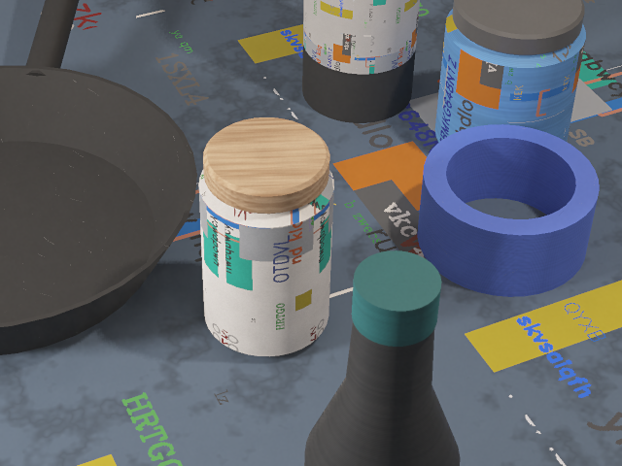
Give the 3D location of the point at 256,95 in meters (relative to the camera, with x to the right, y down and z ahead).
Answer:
(-0.038, -0.095, 0.936)

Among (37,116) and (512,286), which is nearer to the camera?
(512,286)

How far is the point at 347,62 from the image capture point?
2.900ft

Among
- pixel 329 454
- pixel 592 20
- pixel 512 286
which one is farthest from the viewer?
pixel 592 20

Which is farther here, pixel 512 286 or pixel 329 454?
pixel 512 286

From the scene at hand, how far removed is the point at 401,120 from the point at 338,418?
1.459 ft

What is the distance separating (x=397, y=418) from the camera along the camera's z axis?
48.8cm

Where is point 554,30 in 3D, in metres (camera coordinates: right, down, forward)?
(0.144, -0.120, 0.808)

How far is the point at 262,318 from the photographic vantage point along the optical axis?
28.55 inches

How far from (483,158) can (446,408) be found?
0.18m

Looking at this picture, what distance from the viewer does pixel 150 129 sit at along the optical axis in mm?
850

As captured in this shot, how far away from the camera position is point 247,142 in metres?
0.70

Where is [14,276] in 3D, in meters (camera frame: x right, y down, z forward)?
(-0.172, 0.025, 0.791)

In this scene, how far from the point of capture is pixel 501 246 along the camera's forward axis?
0.77 meters

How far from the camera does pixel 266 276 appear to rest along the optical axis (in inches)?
27.73

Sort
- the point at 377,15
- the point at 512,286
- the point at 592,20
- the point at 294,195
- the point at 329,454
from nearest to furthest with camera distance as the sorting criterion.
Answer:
the point at 329,454 < the point at 294,195 < the point at 512,286 < the point at 377,15 < the point at 592,20

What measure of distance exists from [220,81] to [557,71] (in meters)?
0.25

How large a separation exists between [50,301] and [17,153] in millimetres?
141

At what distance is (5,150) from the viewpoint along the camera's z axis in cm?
87.8

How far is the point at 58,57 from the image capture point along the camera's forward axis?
89.3cm

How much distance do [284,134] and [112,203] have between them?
0.577 feet

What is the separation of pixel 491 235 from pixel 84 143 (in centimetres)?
27.9
